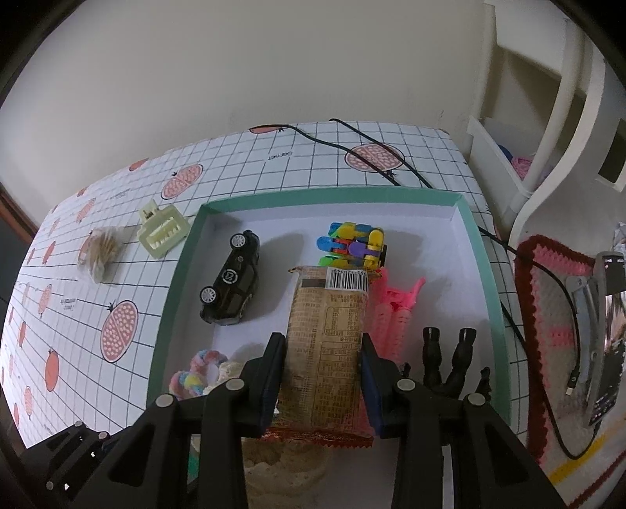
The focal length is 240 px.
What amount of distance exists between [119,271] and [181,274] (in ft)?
0.462

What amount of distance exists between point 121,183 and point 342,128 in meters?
0.428

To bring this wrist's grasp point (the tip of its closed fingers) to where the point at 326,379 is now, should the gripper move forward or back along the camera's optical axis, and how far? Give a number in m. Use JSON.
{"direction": "back", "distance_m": 0.028}

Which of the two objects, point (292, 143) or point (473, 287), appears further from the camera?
point (292, 143)

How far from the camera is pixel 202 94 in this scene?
31.0cm

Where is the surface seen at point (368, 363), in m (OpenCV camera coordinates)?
(0.021, 0.036, 0.094)

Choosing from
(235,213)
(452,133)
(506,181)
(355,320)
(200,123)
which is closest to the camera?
(355,320)

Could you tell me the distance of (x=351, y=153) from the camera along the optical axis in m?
0.242

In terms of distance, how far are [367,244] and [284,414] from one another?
0.349 feet

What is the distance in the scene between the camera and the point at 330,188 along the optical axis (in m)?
0.182

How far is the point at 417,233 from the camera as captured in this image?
0.605 ft

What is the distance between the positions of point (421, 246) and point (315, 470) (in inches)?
6.72

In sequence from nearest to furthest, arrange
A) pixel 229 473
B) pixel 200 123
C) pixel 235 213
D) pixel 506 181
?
1. pixel 229 473
2. pixel 235 213
3. pixel 506 181
4. pixel 200 123

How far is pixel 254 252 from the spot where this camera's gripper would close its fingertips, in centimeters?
7.9

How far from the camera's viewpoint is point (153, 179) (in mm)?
302

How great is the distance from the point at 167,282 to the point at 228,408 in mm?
181

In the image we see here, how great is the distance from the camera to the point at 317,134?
0.286m

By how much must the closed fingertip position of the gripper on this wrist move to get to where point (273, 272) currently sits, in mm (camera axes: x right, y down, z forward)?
(-35, -40, 55)

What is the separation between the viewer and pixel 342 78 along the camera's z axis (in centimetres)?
29.1

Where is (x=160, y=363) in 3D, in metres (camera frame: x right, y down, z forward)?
(-0.111, 0.062, 0.136)

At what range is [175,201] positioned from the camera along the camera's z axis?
258mm

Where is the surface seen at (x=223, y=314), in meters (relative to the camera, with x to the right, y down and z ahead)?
(-0.061, 0.025, 0.147)

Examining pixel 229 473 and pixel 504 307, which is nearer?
pixel 229 473

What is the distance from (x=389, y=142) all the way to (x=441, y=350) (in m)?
0.251

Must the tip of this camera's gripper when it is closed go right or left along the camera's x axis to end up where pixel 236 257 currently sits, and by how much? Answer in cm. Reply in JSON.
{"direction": "left", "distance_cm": 5.6}

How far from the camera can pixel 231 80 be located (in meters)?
0.292

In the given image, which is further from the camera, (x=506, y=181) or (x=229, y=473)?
(x=506, y=181)
